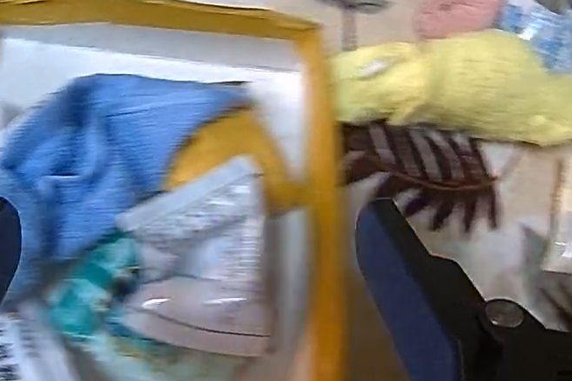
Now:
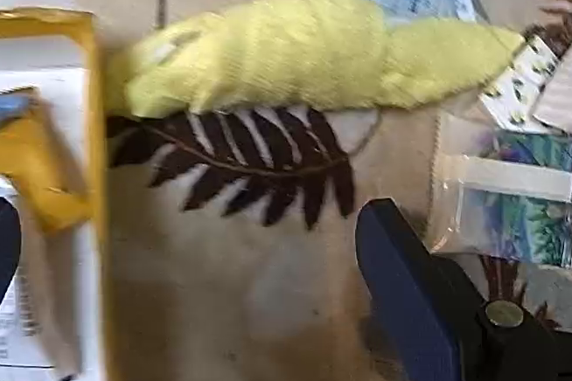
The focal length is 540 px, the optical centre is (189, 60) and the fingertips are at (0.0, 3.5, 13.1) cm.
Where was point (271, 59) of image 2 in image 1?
[464, 89]
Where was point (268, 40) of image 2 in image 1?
[464, 72]
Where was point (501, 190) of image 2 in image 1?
out of view
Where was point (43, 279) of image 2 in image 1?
[267, 257]
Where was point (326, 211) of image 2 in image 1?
[478, 223]
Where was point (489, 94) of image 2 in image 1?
out of view
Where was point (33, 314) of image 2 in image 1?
[268, 285]
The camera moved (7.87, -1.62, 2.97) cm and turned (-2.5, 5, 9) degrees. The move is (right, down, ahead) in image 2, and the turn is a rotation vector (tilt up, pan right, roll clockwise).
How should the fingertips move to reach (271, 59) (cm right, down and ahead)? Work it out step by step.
Same point in image 1: (464, 89)
Lens distortion: too large to triangulate
Estimated depth ≈ 21.9 cm
Right of the camera = (x − centre x) × depth / focal length = (271 − 189) × 21.9 / 540 = 3.3 cm
Down from the camera = (y − centre y) × depth / focal length = (59 − 60) × 21.9 / 540 = 0.0 cm
From the fingertips = (right, down, depth) − fingertips = (3.3, 0.0, 21.9) − (0.0, 3.5, 13.1) = (3.3, -3.5, 8.8) cm
Is that point where the fingertips would close? no
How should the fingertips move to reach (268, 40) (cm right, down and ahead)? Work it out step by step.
Same point in image 1: (464, 72)
Lens distortion: too large to triangulate
Estimated depth ≈ 21.8 cm
Right of the camera = (x − centre x) × depth / focal length = (268 − 189) × 21.8 / 540 = 3.2 cm
Down from the camera = (y − centre y) × depth / focal length = (40 − 60) × 21.8 / 540 = -0.8 cm
From the fingertips = (right, down, depth) − fingertips = (3.2, -0.8, 21.8) − (0.0, 3.5, 13.1) = (3.2, -4.3, 8.7) cm
Is that point where the fingertips would close? no
